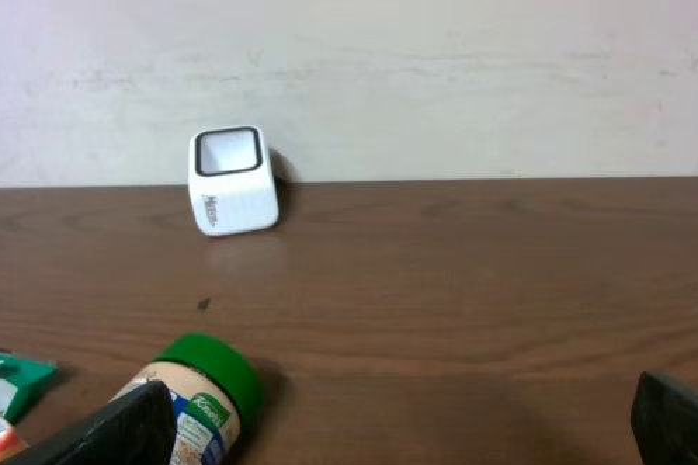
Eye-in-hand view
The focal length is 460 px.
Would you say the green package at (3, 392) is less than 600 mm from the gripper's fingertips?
Yes
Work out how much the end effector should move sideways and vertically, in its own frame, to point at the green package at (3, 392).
Left by 259 mm, down by 137 mm
